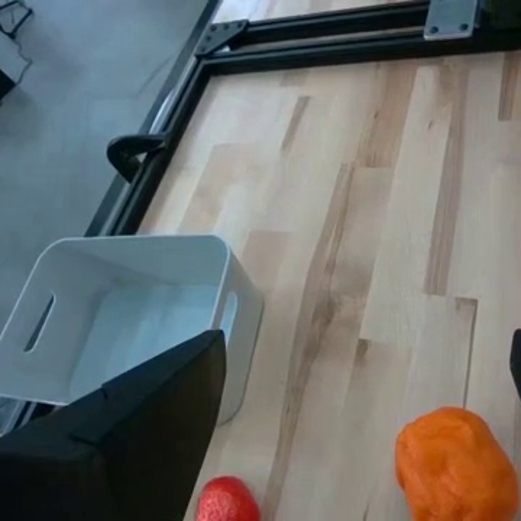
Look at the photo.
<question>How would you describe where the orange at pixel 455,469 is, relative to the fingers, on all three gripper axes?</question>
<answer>5.8cm to the right, 13.6cm down and 10.5cm forward to get there.</answer>
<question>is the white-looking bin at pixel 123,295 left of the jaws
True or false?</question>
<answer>true</answer>
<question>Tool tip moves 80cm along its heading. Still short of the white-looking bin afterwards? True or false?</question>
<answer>false</answer>
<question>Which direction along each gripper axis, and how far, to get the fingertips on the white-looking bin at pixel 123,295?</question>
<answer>In the end effector's own frame, reaching the white-looking bin at pixel 123,295 takes a move of 21.5cm to the left, 13.2cm down and 32.9cm forward.</answer>
